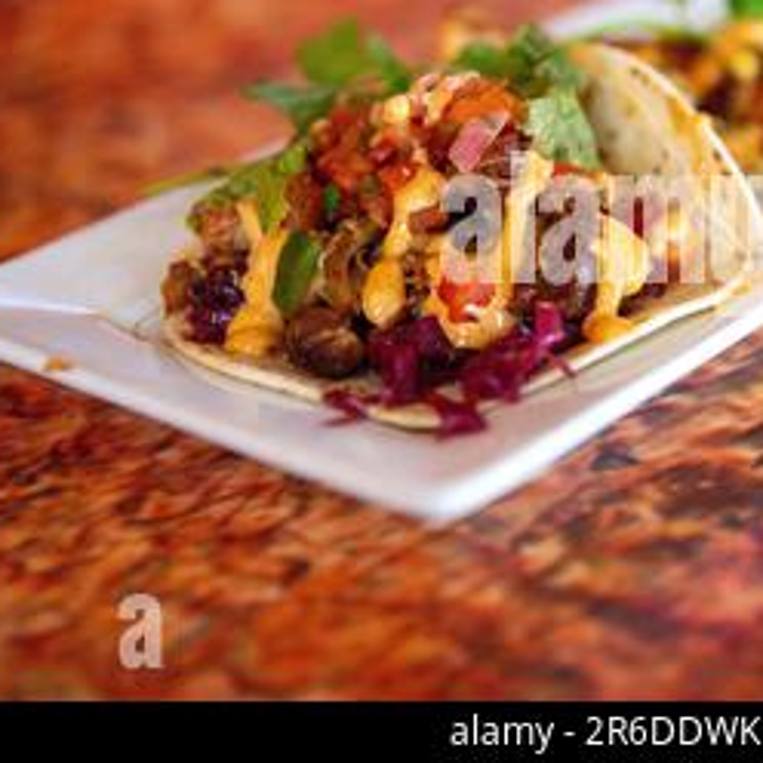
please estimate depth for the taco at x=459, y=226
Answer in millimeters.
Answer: Close to 545 mm.
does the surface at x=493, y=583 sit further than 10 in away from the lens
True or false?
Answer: True
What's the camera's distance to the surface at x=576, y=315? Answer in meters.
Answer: That's 0.548 m.
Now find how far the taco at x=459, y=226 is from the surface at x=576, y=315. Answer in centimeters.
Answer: About 3.1 cm apart.
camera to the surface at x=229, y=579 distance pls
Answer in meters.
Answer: I'd say 0.502 m.
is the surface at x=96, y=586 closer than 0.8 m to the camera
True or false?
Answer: True
